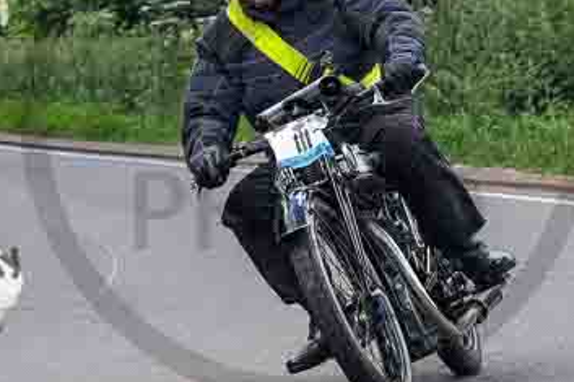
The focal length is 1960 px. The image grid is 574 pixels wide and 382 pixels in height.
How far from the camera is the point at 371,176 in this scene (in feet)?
25.0

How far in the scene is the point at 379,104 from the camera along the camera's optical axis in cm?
761

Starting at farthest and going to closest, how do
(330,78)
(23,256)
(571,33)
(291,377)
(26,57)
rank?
(26,57) > (571,33) > (23,256) > (291,377) > (330,78)

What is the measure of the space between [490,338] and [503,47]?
10.5 metres

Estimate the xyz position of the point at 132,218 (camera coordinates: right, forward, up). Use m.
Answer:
(-1.26, 15.94, -0.22)

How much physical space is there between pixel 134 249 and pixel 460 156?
489 centimetres

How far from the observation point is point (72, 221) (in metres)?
16.1

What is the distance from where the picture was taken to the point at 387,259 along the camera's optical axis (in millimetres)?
7479

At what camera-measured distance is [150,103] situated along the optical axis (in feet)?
91.0

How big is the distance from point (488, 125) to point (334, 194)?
1124 centimetres

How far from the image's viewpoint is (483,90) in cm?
1910

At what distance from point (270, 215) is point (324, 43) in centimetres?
72

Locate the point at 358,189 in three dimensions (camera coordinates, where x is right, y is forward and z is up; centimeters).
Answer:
(28, 764, 1)

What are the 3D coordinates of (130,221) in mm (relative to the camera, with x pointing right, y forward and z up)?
(-1249, 15688, -246)

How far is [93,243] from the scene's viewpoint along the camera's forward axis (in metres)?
14.4

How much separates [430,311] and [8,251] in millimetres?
7459

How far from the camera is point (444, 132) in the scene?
61.3ft

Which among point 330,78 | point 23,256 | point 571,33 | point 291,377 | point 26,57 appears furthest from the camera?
point 26,57

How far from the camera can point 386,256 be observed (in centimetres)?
748

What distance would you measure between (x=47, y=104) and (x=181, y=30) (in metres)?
2.74

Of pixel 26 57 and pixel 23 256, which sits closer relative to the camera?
pixel 23 256

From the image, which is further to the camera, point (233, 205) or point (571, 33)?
point (571, 33)

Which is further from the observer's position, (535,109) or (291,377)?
(535,109)
